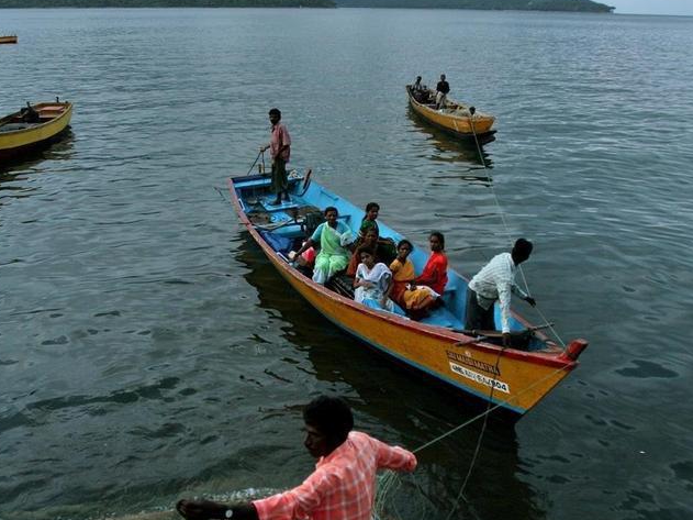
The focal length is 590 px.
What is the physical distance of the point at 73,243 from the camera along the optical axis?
52.6 ft

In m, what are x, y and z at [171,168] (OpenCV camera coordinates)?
(-6.91, -3.60, 23.23)

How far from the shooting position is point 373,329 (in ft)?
33.3

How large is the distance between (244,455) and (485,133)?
20297 millimetres

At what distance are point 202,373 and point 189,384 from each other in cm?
40

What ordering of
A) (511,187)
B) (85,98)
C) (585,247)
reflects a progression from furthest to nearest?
(85,98) → (511,187) → (585,247)

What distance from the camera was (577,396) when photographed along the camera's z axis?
1001 centimetres

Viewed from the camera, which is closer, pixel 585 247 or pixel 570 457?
pixel 570 457

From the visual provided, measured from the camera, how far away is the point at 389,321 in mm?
9607

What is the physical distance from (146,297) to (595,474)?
9560 mm

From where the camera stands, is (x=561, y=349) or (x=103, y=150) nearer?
(x=561, y=349)

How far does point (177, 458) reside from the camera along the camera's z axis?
841cm

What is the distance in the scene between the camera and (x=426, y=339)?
29.9 feet

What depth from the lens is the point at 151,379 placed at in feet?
33.8

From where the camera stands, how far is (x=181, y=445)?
8692 mm

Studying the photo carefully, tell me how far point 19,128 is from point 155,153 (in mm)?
5512

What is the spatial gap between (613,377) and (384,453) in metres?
7.90

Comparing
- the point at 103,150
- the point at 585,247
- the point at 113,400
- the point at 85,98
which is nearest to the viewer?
the point at 113,400

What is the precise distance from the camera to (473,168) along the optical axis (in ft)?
77.1

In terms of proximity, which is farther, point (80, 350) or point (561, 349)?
point (80, 350)

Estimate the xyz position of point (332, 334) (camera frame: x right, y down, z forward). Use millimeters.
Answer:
(-288, 1479, 11782)

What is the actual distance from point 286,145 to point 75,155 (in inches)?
524

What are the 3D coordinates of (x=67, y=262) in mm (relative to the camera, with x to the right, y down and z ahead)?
(-7087, 56, 14858)
